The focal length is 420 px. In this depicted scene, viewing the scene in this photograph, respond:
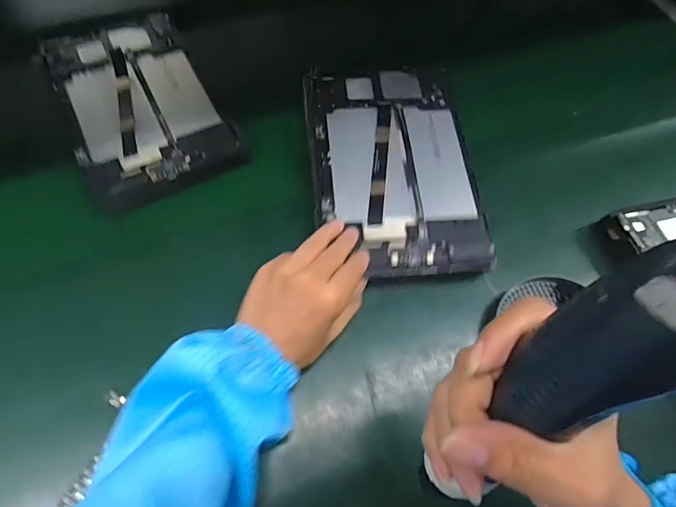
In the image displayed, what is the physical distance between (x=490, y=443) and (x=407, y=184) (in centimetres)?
27.1

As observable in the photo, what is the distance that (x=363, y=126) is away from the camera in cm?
42.7

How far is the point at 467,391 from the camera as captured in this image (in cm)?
18.5

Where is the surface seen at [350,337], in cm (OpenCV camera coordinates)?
(1.1, 7.2, 36.4)

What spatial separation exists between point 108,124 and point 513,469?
1.462 ft

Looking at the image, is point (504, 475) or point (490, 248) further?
point (490, 248)

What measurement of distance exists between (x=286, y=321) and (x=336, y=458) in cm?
12.1

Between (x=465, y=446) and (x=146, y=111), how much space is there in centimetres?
42.4

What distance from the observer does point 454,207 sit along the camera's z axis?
1.271ft

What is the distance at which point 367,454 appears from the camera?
13.01 inches

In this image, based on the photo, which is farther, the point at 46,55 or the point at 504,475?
the point at 46,55

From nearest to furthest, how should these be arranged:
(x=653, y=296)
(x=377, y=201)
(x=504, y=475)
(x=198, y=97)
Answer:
(x=653, y=296)
(x=504, y=475)
(x=377, y=201)
(x=198, y=97)

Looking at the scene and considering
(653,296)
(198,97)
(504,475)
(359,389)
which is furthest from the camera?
(198,97)

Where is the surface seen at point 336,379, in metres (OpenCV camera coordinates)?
(-0.002, 0.103, 0.348)

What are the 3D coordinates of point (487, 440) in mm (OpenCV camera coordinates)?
(57, 71, 165)

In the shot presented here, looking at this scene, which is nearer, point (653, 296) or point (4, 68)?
point (653, 296)

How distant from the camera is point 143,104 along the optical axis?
0.434 metres

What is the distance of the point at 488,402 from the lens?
0.601 feet

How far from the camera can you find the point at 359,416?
1.099 feet

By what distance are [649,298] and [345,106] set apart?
14.17 inches

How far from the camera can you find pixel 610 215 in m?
0.404

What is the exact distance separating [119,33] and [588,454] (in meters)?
0.574

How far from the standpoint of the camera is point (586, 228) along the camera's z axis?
42.6 cm
